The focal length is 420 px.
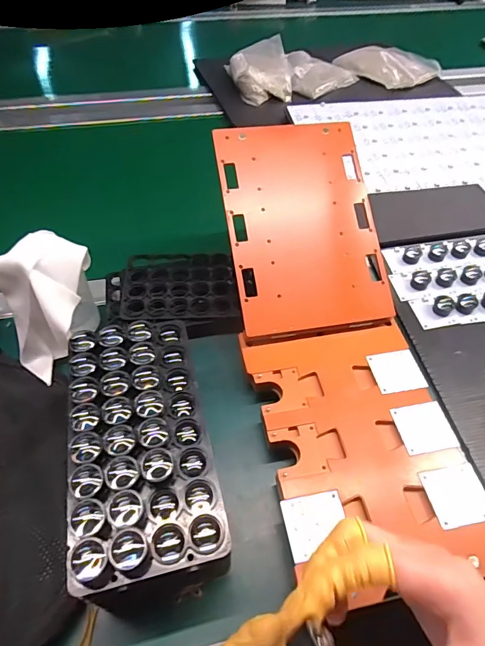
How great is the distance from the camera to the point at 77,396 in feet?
1.042

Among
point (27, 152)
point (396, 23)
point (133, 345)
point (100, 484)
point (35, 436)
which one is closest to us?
point (100, 484)

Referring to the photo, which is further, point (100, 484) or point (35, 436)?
point (35, 436)

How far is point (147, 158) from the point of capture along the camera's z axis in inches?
33.78

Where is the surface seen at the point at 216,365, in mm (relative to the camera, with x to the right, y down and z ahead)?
(-28, 46, 459)

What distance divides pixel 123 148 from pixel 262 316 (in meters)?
0.591

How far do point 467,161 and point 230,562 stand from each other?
0.674 m

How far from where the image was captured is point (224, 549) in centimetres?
26.9

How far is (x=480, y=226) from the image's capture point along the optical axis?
615 millimetres

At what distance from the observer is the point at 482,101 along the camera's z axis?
31.79 inches

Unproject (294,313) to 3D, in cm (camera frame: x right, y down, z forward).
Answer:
(5.3, -1.0, 42.9)

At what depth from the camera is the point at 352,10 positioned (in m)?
1.192

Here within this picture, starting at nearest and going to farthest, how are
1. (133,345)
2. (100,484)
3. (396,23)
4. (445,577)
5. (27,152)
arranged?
(445,577) < (100,484) < (133,345) < (27,152) < (396,23)

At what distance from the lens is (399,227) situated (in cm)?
64.1

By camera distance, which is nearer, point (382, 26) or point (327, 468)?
point (327, 468)

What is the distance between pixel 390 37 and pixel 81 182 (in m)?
0.965

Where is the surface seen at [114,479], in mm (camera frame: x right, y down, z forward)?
(-85, 105, 282)

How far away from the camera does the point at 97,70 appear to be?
118.9 centimetres

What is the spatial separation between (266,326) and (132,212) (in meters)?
0.608

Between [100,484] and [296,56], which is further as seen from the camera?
[296,56]

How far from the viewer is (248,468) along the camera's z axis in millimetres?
388

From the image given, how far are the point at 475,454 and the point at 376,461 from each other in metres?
0.109

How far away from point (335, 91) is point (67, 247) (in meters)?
0.657
